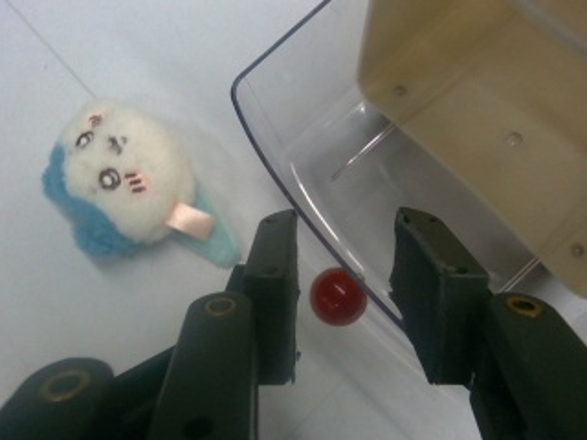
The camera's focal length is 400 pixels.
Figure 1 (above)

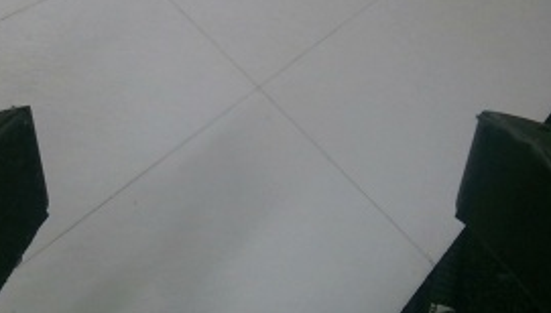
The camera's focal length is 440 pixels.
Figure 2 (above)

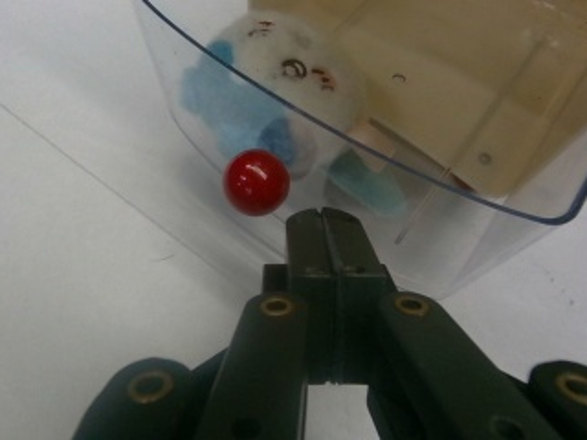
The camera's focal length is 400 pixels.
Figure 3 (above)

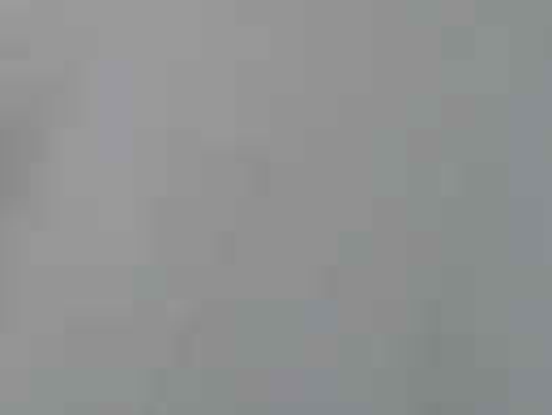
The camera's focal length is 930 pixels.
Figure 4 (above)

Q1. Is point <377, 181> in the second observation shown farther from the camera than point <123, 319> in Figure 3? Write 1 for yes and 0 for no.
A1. 1

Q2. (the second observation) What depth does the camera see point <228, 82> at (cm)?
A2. 19.9 cm

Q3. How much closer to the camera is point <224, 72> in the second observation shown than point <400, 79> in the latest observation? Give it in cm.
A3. 3.3 cm

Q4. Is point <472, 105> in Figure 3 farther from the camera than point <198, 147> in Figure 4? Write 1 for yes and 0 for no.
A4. 0

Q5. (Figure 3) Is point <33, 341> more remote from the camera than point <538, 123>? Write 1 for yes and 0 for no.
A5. 0

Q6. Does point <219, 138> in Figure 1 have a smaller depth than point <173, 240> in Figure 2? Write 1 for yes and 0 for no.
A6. 0

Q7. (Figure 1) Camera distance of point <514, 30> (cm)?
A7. 17.3 cm

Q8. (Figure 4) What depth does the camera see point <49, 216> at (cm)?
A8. 18.3 cm

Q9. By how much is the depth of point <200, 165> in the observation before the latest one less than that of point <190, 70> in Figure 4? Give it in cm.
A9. 3.8 cm

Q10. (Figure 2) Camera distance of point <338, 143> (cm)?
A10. 20.4 cm

